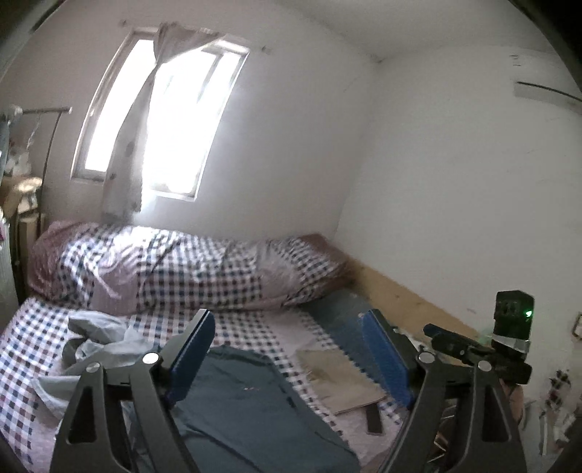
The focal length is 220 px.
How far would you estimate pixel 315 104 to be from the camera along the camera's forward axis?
144.0cm

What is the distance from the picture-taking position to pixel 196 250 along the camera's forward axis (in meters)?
1.160

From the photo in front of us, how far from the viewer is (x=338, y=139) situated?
161.6 cm

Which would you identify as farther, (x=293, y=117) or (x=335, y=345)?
(x=293, y=117)

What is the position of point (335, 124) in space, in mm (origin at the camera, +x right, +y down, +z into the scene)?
(392, -1026, 1560)

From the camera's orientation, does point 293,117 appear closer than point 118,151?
No

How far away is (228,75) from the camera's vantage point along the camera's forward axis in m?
1.187

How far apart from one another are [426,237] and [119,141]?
1.910 metres

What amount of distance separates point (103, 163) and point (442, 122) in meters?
2.262

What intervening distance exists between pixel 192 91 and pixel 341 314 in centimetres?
176.0

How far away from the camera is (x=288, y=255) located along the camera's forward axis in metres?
1.386

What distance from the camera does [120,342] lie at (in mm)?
507

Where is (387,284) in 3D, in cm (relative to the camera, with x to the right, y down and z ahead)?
(63.7, 20.1, 129.5)

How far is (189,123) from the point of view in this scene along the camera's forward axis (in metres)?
1.228

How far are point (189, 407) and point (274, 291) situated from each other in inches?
30.80

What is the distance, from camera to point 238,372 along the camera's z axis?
728mm

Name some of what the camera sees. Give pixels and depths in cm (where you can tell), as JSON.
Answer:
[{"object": "checked bed", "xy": [32, 367]}, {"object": "dark teal T-shirt", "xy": [247, 407], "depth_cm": 58.8}, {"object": "folded beige cloth", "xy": [338, 378], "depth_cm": 83.3}]

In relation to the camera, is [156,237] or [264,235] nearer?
[156,237]
